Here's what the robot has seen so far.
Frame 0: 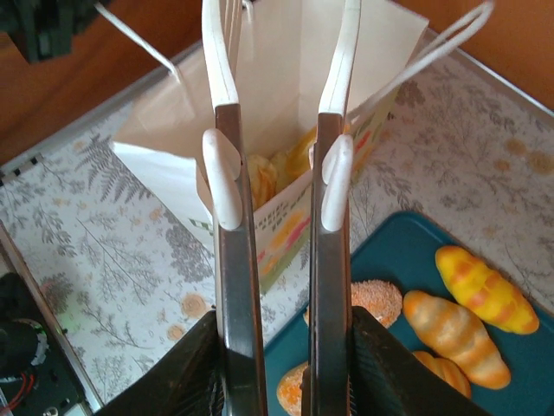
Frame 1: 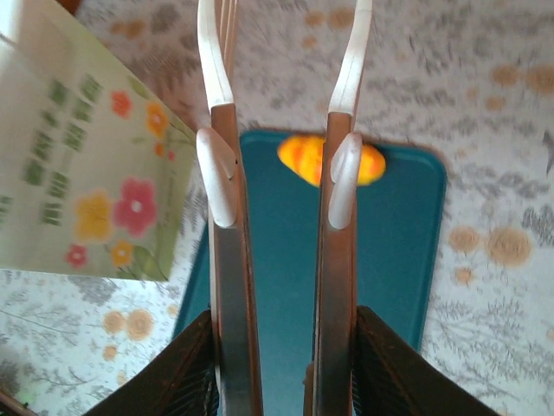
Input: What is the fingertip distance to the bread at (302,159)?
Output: approximately 308 millimetres
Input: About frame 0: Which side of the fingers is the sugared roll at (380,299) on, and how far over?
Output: right: 109 millimetres
